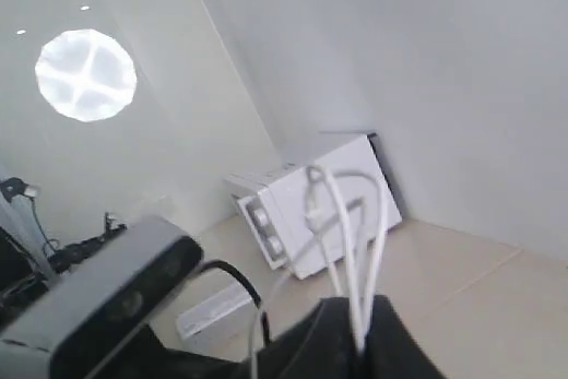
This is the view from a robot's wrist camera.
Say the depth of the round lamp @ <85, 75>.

Around 77.2in.

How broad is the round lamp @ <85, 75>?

12.7in wide.

